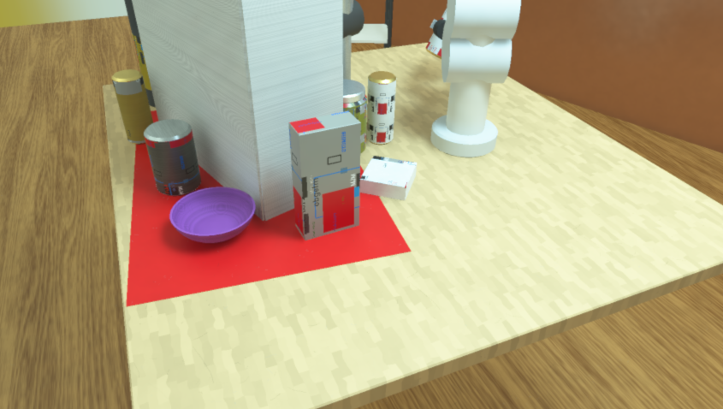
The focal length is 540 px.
Estimate the distance from the camera to the can at (173, 157).
A: 187.7 cm
B: 86.0 cm
=> B
Estimate the distance from the camera to pixel (28, 289).
A: 381.3 cm
B: 714.1 cm
C: 203.6 cm
D: 1337.3 cm
=> C
Estimate the distance from the camera to the bowl at (213, 214).
A: 85.7 cm
B: 187.9 cm
C: 39.1 cm
D: 411.6 cm
=> A
Estimate the distance from the camera to pixel (303, 190).
A: 150.5 cm
B: 38.6 cm
C: 19.5 cm
D: 76.2 cm
=> D
Estimate the distance from the camera to pixel (188, 217).
A: 370.5 cm
B: 175.9 cm
C: 83.5 cm
=> C
Estimate the distance from the camera to pixel (387, 180).
A: 90.5 cm
B: 42.5 cm
=> A
Which is more close to camera, pixel (387, 127) or pixel (192, 62)?
A: pixel (387, 127)
B: pixel (192, 62)
=> B
